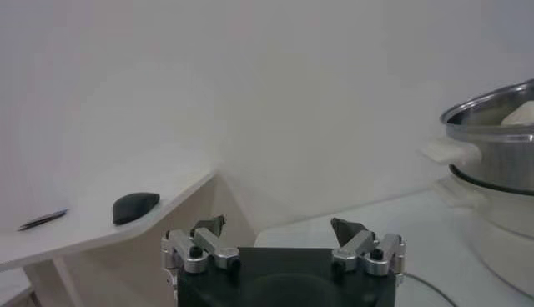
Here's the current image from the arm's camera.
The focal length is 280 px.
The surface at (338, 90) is 29.5 centimeters above the table.
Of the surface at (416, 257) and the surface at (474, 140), the surface at (416, 257) is lower.
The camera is 32.2 centimeters above the table.
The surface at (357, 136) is 17.6 centimeters above the table.
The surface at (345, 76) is 32.2 centimeters above the table.
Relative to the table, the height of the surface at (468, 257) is 0.0 centimeters.
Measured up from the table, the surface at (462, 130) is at 22.1 centimeters.
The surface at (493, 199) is 14.0 centimeters above the table.
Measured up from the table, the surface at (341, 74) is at 33.0 centimeters.
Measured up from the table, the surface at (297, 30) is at 45.4 centimeters.
